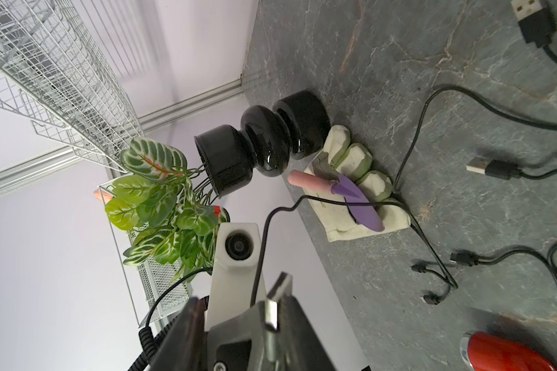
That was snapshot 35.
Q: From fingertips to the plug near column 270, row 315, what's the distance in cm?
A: 1.3 cm
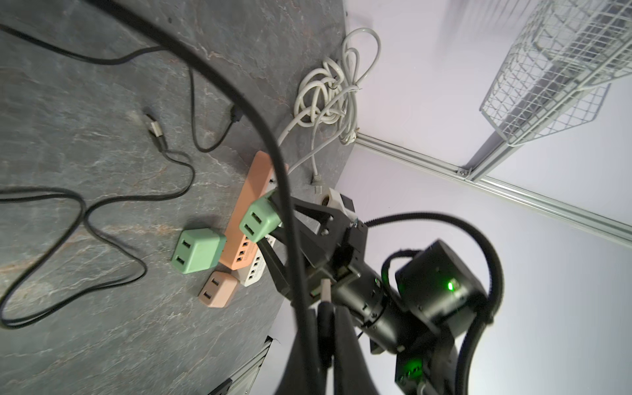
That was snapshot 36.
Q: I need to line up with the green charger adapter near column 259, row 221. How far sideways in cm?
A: Left by 5.4 cm
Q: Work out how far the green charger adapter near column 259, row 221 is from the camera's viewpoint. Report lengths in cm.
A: 20.3 cm
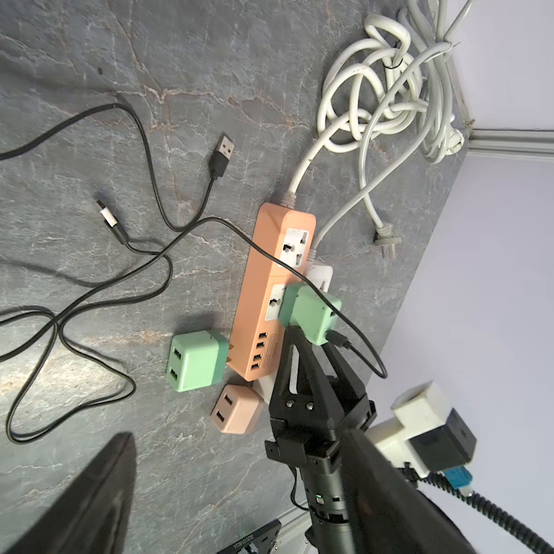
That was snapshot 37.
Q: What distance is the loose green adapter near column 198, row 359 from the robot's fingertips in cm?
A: 16.5 cm
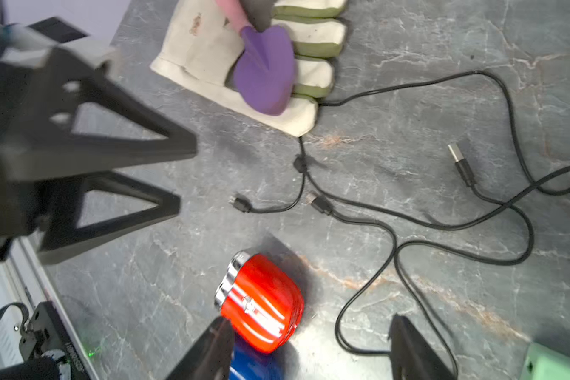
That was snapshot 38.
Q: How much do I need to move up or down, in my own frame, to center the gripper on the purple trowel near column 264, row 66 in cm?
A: Up by 4.9 cm
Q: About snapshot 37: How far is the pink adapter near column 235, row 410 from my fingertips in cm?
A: 23.5 cm
